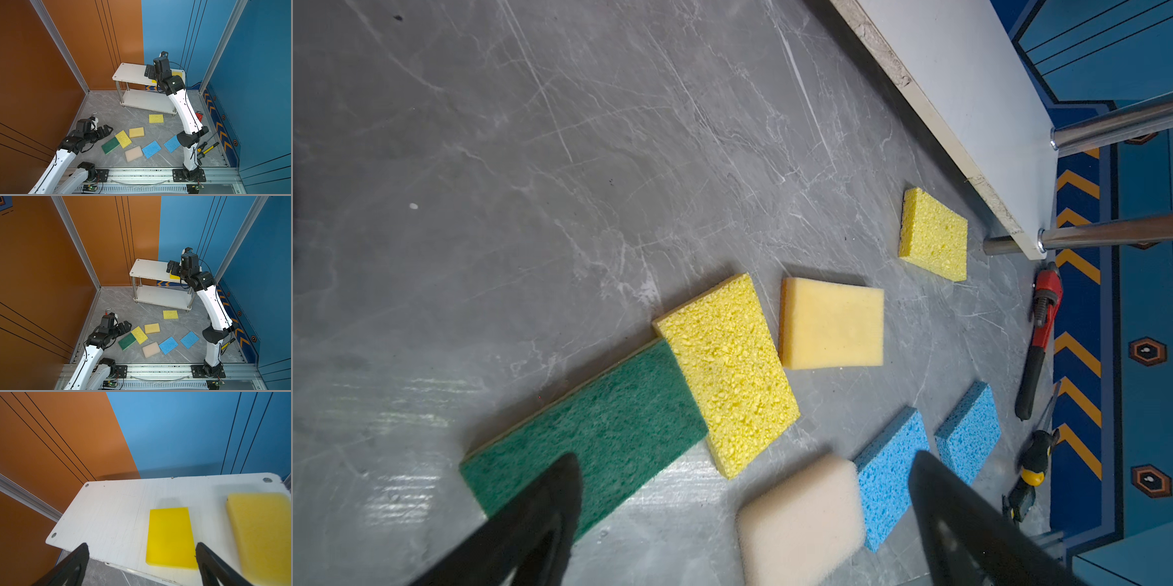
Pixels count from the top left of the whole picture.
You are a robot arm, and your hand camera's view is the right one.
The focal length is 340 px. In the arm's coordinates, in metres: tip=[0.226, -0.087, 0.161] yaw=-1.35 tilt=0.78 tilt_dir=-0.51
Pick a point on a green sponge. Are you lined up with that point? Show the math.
Green sponge: at (600, 426)
Going straight down, the gripper lands at: (631, 385)
Gap right in the picture ~ -0.016 m
Gap up in the picture ~ -0.020 m
Picture right, in the arm's axes = (cos(yaw), sin(yaw)) = (cos(-1.35), sin(-1.35)) = (0.219, -0.976)
Picture up, in the arm's axes = (-sin(yaw), cos(yaw)) = (0.976, 0.219)
Move = gap right * picture right + gap up * picture up = -0.016 * (0.219, -0.976) + (-0.020) * (0.976, 0.219) = (-0.023, 0.011) m
New position = tip + move = (0.226, -0.087) + (-0.023, 0.011) = (0.203, -0.076) m
Distance to move = sqrt((-0.023)**2 + 0.011**2) = 0.025 m
Lined up (within 0.02 m)? 0.025 >= 0.02, so no
